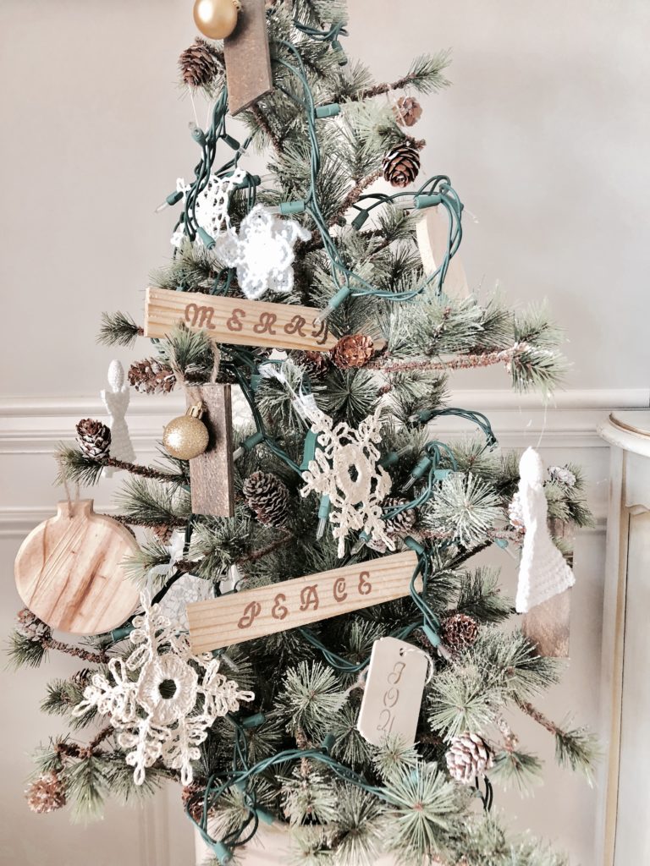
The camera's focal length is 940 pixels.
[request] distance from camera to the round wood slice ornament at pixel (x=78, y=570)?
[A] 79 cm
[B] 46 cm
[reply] [A]
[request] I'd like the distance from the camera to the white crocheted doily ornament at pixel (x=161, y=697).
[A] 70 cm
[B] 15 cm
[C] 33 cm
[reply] [A]
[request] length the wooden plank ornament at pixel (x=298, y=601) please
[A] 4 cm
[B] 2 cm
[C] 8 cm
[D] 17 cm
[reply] [D]
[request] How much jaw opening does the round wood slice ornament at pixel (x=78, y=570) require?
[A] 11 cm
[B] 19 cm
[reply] [A]
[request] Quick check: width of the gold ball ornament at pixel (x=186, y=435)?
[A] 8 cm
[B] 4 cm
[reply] [B]
